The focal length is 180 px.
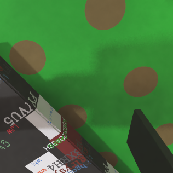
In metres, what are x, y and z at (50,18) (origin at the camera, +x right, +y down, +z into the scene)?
(-0.020, -0.038, 0.098)

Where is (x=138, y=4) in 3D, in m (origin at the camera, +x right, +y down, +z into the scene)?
(0.027, -0.044, 0.102)

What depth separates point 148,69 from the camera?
12.1 cm

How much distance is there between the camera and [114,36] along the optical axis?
108 millimetres

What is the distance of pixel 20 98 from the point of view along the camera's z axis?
9.9 centimetres

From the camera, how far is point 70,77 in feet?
0.381

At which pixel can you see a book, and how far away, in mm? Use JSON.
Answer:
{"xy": [22, 160], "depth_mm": 120}

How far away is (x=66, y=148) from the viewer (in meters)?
0.119

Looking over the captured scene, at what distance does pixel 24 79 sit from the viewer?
0.369ft

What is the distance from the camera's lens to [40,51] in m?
0.106

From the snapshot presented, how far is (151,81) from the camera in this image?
12.5 cm
